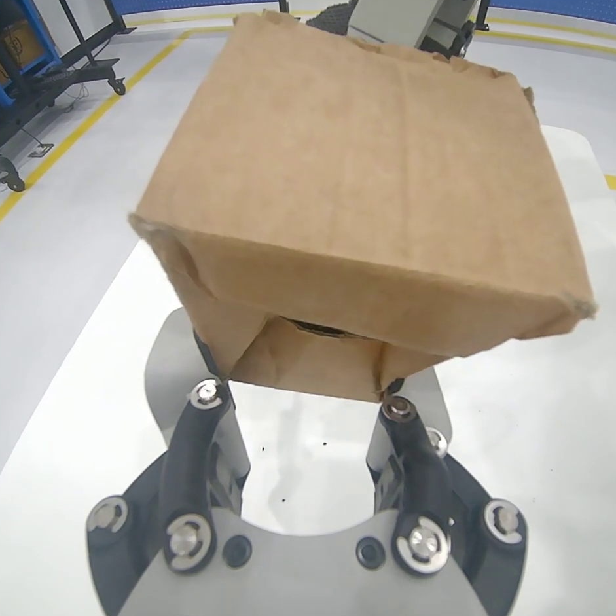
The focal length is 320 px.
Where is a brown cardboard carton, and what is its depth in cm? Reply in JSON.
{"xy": [353, 217], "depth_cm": 5.4}
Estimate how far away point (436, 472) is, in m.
0.074
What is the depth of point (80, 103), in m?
1.919
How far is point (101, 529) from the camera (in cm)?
6.6
